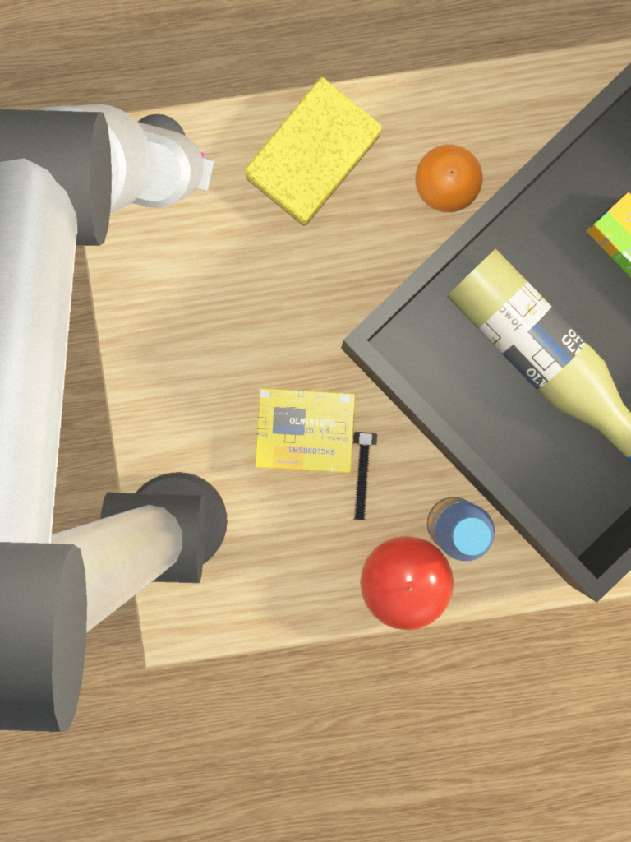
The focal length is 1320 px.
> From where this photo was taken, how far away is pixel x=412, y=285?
42.8 inches.
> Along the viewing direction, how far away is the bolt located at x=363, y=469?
47.0 inches.
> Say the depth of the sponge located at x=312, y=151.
46.2 inches.
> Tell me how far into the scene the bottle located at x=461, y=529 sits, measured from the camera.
41.9 inches.
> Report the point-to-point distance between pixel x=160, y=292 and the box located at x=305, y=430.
7.3 inches.
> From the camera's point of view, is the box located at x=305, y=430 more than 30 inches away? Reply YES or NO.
YES.
